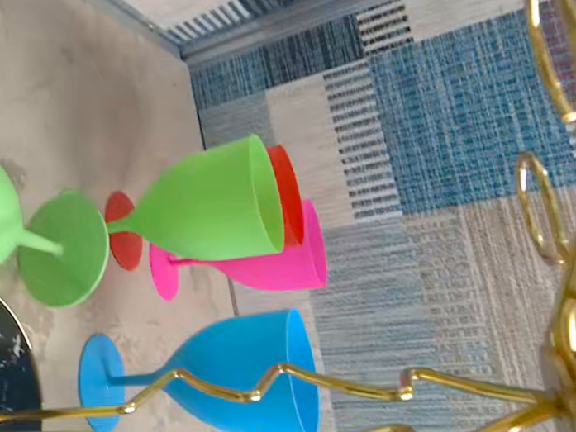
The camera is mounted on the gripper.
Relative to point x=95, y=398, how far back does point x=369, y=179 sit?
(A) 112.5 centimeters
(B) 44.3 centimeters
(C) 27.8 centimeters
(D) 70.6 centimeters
(B) 44.3 centimeters
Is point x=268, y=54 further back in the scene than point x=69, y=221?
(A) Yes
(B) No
(A) Yes
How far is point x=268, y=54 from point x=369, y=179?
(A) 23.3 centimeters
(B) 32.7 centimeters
(A) 23.3 centimeters
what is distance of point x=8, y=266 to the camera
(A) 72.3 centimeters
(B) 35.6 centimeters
(B) 35.6 centimeters
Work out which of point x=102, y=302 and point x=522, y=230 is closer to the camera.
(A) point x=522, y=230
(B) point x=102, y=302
(B) point x=102, y=302
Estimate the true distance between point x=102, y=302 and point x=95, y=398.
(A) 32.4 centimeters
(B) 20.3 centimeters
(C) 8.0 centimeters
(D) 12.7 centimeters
(C) 8.0 centimeters
